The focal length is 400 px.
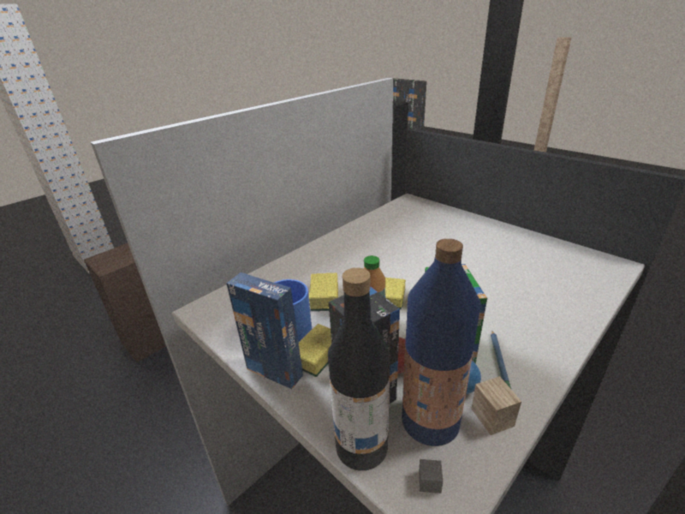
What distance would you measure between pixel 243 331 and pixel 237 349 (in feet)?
0.401

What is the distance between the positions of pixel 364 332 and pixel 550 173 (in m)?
0.810

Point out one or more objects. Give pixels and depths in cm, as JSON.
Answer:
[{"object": "sponge", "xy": [315, 349], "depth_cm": 71.2}, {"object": "cube", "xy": [431, 475], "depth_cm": 51.7}, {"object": "box", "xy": [266, 328], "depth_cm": 62.9}, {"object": "marker", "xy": [499, 359], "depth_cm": 70.3}]

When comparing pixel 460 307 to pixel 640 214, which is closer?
pixel 460 307

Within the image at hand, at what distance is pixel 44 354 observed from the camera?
2080mm

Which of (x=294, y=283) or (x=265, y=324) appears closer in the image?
(x=265, y=324)

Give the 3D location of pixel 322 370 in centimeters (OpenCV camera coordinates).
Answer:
(-3.6, 20.1, 71.2)

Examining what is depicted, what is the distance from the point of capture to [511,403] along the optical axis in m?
0.571

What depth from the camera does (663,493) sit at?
113.2 centimetres

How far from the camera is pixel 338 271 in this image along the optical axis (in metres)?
0.983

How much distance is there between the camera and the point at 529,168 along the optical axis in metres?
1.046

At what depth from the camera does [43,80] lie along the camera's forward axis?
220.4 centimetres

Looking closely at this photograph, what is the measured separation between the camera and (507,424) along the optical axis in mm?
592

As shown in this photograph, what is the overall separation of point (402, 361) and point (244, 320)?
26.8 cm

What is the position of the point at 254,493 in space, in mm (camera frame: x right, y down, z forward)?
(-312, 839, 1428)

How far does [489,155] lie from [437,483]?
0.872 metres

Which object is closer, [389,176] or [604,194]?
[604,194]

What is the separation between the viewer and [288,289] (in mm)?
601
